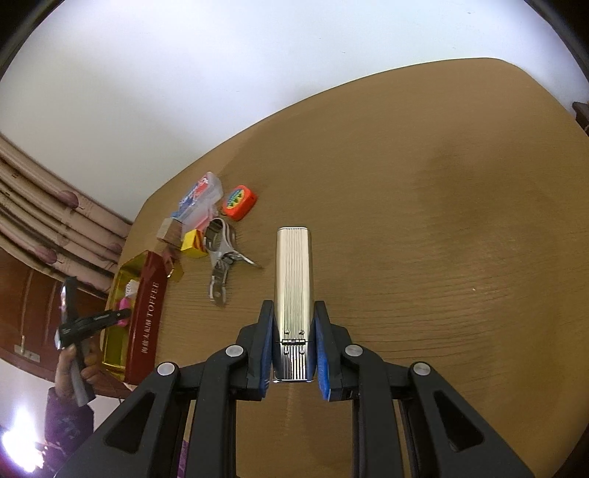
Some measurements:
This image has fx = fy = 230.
> What is the distance between point (349, 294) and point (364, 91), measured point to point, in metres? Digits only.
0.296
> Farther one, point (277, 125) or point (335, 341)?
point (277, 125)
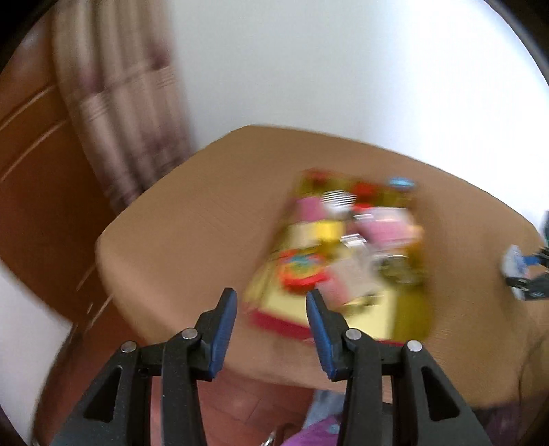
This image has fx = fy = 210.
> What is the distance between point (145, 169) and point (250, 93), measured point to point, in metres? Digits only.
0.487
> Farther one, point (276, 207) or point (246, 64)?
point (246, 64)
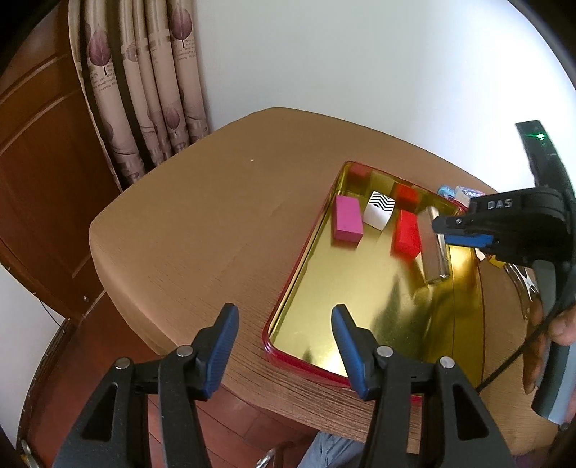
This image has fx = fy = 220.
> What is the distance between point (356, 385) and point (143, 373), measured point to point, in metres? Digits only.
0.083
> Farther one, point (445, 219) or point (120, 284)?
point (120, 284)
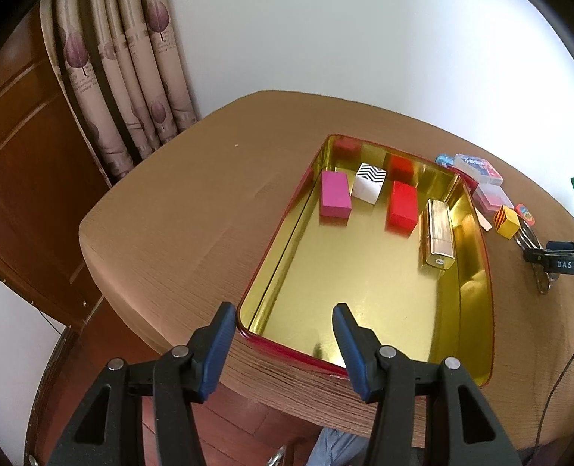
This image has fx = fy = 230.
> What is the distance between point (140, 230) and point (385, 97), measured point to point, in metres? Digits only.
0.579
> Farther one, point (234, 175) or point (139, 127)?
point (139, 127)
